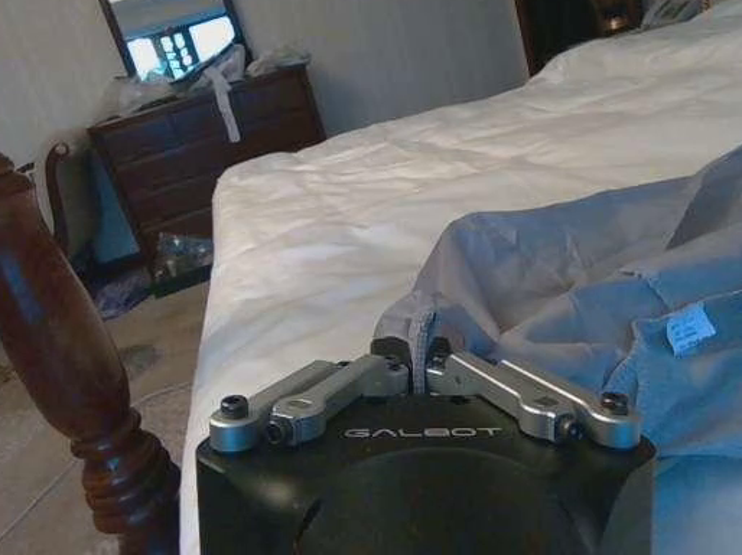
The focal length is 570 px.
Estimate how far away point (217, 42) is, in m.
3.395
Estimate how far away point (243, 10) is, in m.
3.426
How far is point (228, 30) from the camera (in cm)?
339.9
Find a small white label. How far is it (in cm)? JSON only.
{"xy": [690, 327], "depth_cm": 29.9}
